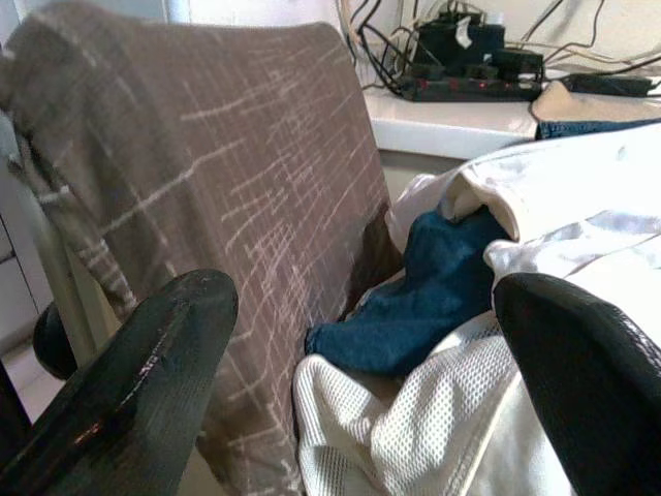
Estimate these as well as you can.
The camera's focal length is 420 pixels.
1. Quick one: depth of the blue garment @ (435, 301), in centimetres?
Roughly 28.2 cm.
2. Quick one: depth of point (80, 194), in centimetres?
Roughly 19.0 cm.
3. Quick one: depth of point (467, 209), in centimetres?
Roughly 31.1 cm.
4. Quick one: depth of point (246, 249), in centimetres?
Roughly 24.3 cm.
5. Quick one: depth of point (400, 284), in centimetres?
Roughly 34.1 cm.
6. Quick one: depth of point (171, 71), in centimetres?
Roughly 21.8 cm.
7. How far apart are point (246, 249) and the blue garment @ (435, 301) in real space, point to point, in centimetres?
~12.9 cm
